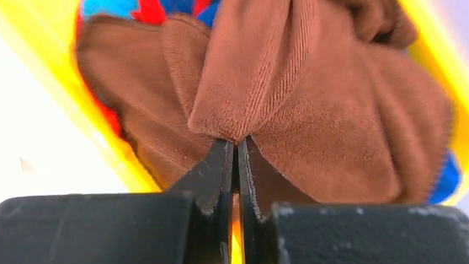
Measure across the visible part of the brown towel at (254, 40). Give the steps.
Physical size ≈ 22.4 cm
Edge pixels: (87, 23), (407, 57)
Size in the image = √((407 − 87)² + (57 − 23)²) = 322 px
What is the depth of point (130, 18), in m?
0.232
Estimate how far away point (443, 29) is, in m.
0.342
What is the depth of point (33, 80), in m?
0.258
